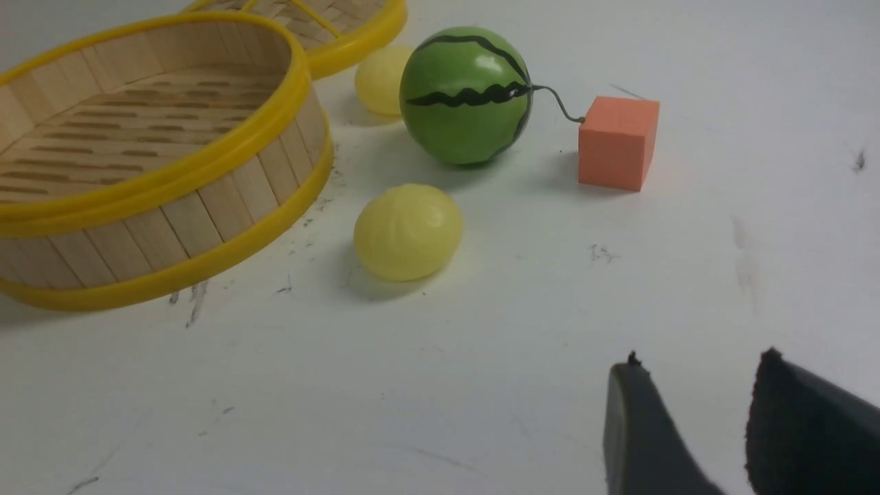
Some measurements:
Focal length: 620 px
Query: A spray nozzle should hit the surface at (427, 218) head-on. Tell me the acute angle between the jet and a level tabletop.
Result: 54°
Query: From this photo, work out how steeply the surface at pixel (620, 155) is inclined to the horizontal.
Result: 90°
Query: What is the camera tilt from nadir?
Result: 48°
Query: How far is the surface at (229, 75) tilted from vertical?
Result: 81°
